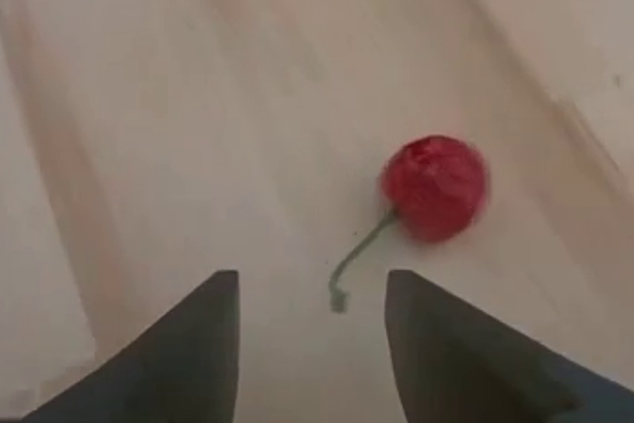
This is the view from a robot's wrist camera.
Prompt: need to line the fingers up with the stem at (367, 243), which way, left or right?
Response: From what I can see, right.

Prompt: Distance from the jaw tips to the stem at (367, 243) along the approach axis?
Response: Close to 4.2 cm.

